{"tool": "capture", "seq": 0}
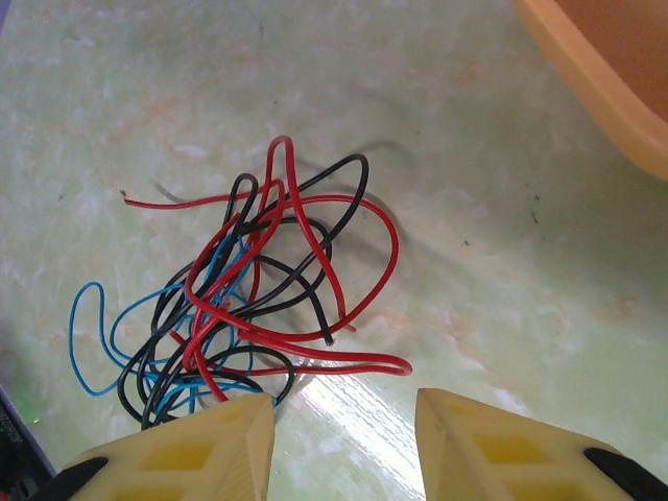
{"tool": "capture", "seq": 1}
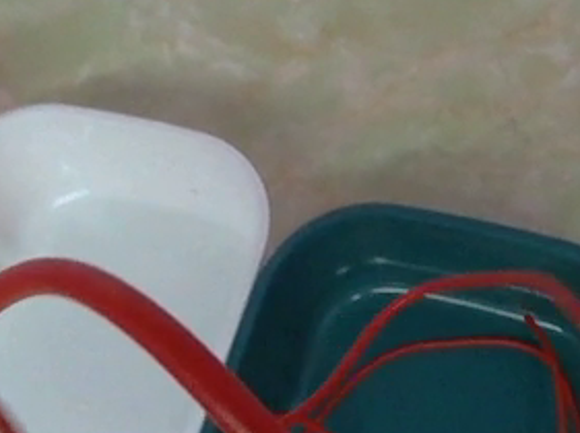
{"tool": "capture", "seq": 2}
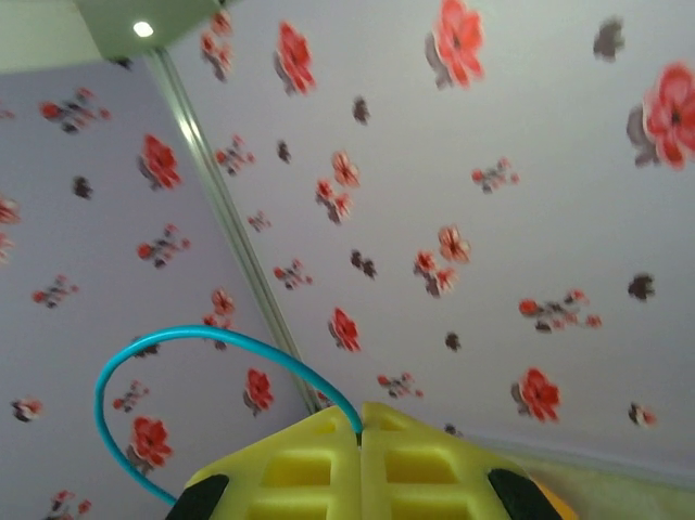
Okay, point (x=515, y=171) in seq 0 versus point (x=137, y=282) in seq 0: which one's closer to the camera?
point (x=515, y=171) in seq 0

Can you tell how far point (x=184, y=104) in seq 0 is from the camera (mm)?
272 millimeters

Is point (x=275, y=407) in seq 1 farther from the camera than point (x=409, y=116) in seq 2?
no

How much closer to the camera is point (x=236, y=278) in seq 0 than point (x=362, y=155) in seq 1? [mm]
189 millimeters

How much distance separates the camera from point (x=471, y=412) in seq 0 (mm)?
77 millimeters

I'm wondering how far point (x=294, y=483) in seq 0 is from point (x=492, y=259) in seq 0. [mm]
157 millimeters

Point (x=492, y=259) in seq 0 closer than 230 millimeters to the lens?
yes

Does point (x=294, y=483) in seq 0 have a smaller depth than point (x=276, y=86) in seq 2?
yes

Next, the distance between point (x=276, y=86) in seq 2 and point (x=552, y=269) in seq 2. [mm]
585 millimeters

